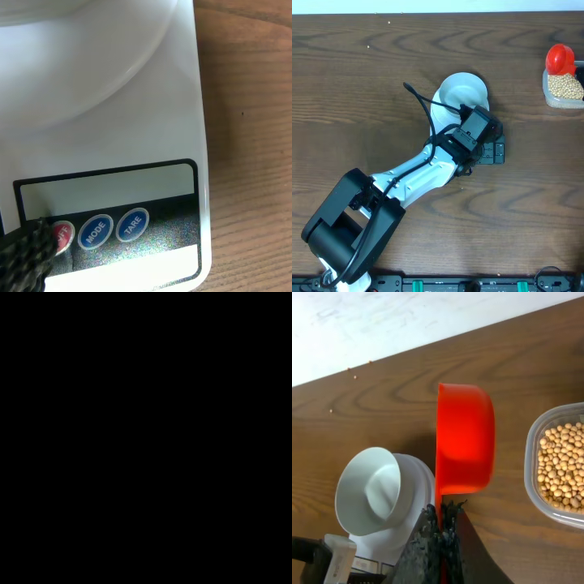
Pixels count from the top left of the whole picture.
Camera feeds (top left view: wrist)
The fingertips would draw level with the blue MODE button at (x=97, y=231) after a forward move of 6 millimeters.
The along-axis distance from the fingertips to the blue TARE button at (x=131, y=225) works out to 10 millimeters.
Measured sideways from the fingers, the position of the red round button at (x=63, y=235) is 42 millimeters left.
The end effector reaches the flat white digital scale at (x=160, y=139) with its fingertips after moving 7 millimeters left, 29 millimeters up and 25 millimeters forward.
